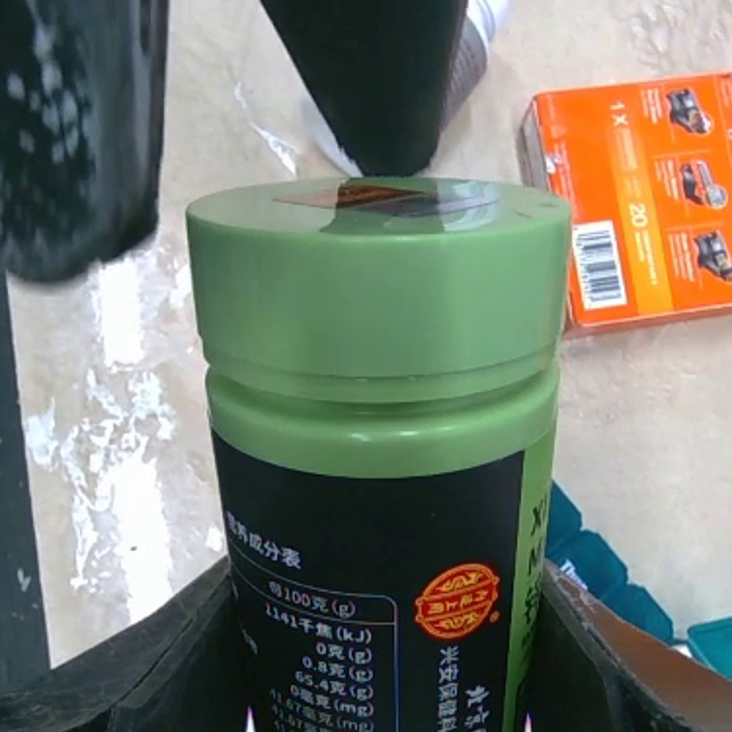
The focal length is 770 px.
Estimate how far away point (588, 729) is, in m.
0.098
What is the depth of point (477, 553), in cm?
9.9
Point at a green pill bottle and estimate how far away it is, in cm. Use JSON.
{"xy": [379, 317], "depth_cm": 8.1}
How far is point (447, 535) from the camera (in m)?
0.096
